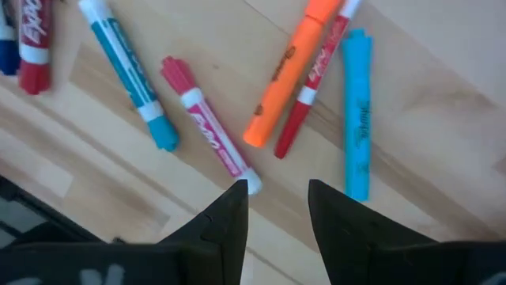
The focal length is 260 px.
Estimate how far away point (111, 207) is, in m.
0.257
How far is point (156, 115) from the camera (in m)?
0.198
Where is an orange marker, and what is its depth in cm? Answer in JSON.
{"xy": [288, 73], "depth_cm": 16.9}
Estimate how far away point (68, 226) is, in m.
0.273
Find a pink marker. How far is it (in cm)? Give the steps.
Position in the image: (207, 125)
Edges: (166, 57), (258, 191)
Apparent span = sqrt((258 - 166)^2 + (191 - 57)^2) = 163 px
True span ≈ 12.1 cm
Depth = focal length * true span / apparent span = 260 * 12.1 / 163 = 19.3 cm
